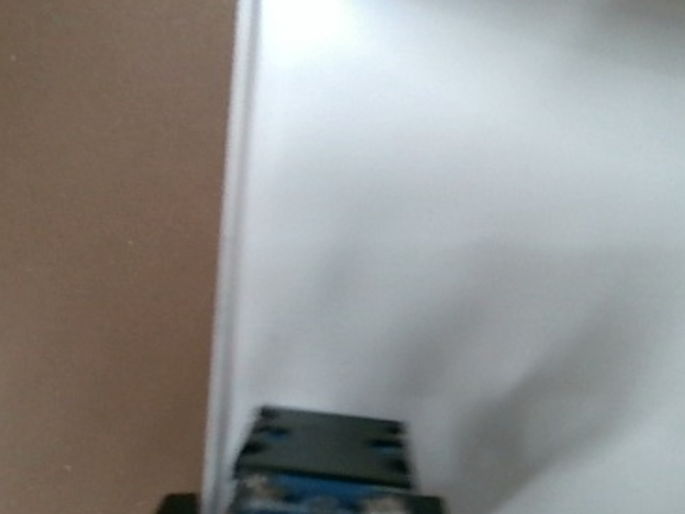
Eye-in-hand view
In the depth comparison of the surface at 109,307 and the surface at 517,96, the closer one is the surface at 517,96.
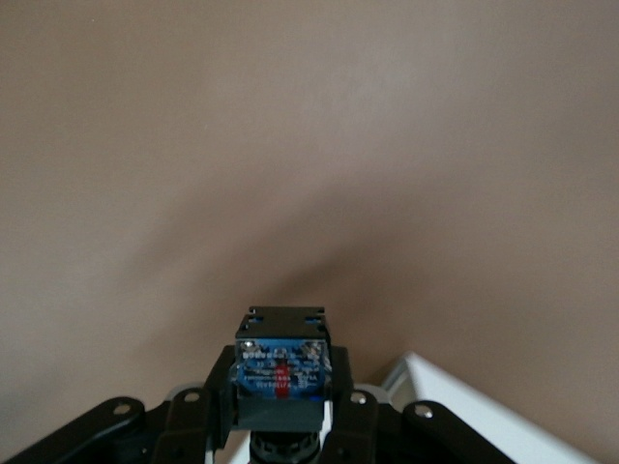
In the depth comparison of the surface at 552,277 and the surface at 289,307, the closer one is the surface at 289,307.
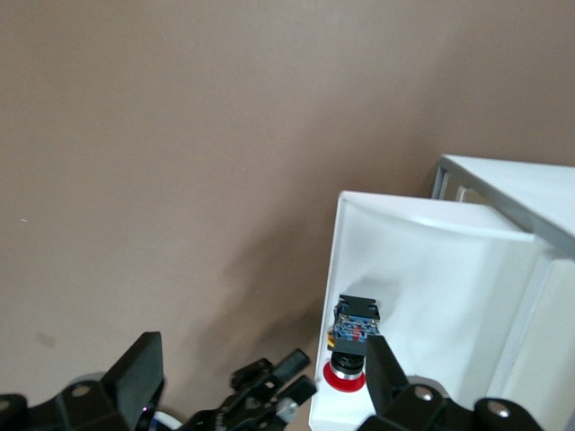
In the depth comparison of the surface at 133,299 and the surface at 44,117, the closer one is the surface at 44,117.
